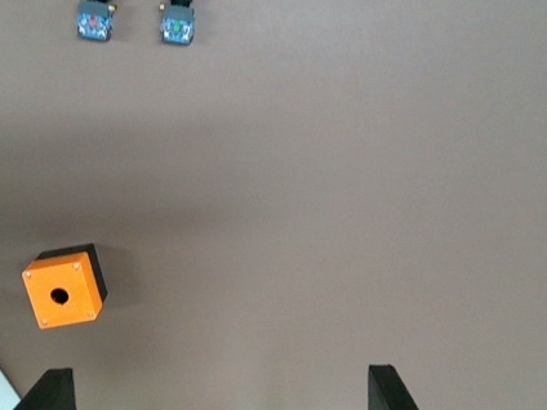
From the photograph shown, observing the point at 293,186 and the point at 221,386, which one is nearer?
the point at 293,186

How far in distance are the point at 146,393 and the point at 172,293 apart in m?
0.163

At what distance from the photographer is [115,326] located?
2.210 feet

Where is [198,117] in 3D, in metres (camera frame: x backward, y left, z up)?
(-0.603, 0.092, 0.106)

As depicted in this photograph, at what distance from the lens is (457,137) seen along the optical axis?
63.6cm

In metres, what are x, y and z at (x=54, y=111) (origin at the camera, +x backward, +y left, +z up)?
(-0.586, 0.263, 0.113)

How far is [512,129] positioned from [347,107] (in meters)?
0.215

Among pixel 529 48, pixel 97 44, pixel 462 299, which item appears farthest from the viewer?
pixel 462 299

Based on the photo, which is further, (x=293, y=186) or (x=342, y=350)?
(x=342, y=350)

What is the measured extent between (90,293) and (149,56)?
11.46 inches

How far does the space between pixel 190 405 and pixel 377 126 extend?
470mm

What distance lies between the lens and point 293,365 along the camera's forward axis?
2.342ft

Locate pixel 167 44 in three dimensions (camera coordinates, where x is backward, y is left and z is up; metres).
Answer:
(-0.575, 0.125, 0.188)

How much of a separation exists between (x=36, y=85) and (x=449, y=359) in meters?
0.664

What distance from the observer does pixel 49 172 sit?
606 millimetres

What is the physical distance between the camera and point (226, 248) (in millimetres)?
654

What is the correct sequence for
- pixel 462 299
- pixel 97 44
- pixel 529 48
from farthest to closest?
1. pixel 462 299
2. pixel 529 48
3. pixel 97 44

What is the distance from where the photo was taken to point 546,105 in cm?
63.4

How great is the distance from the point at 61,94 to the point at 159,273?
0.841ft

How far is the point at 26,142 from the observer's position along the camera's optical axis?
23.35 inches

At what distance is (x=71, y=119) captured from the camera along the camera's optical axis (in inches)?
23.22

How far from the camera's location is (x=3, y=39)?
1.828 ft
